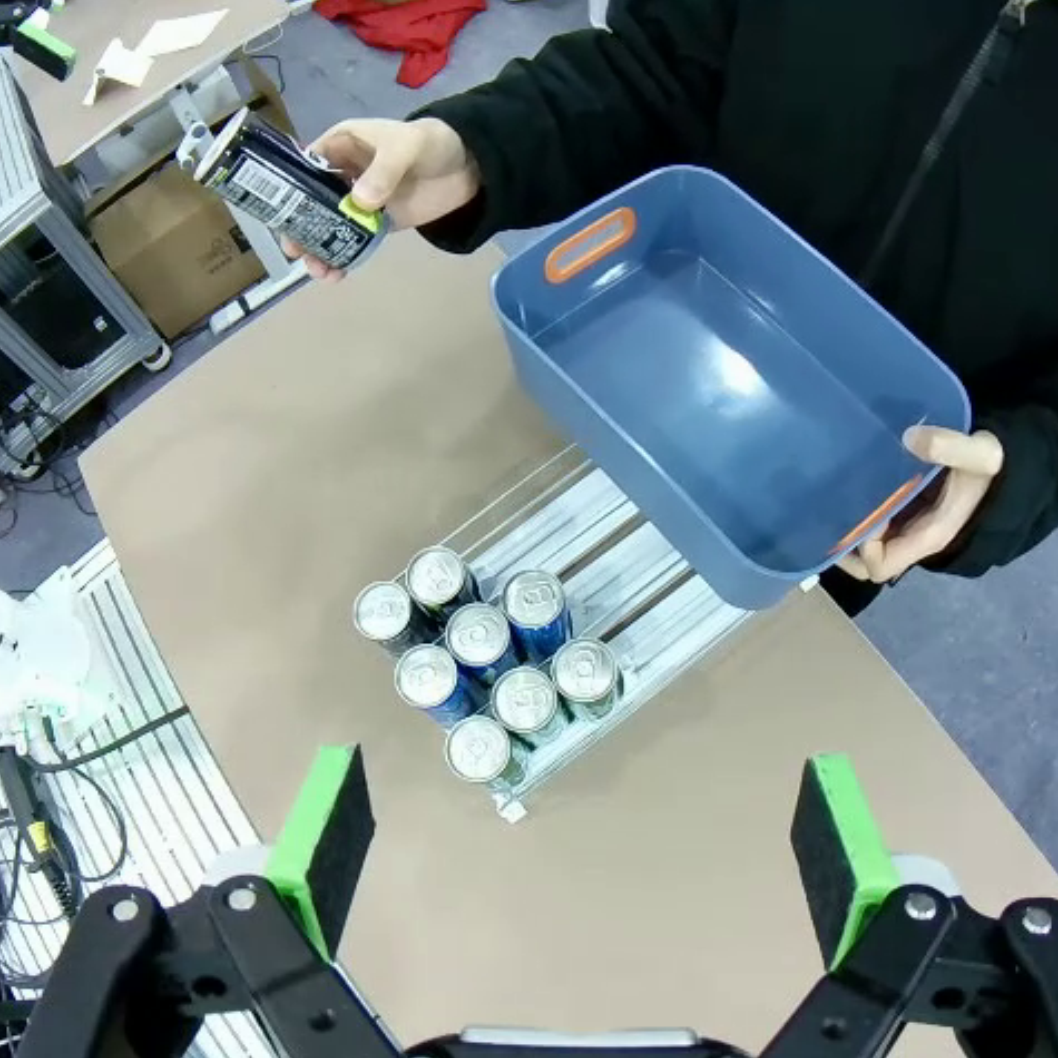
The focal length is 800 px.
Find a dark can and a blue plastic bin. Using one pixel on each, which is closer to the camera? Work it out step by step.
Dark can: at (477, 633), depth ~ 63.7 cm
Blue plastic bin: at (727, 373), depth ~ 57.1 cm
Compare the depths: 57.1 < 63.7
Answer: blue plastic bin
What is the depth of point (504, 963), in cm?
67.6
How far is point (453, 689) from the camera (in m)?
0.623
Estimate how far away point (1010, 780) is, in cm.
151.4
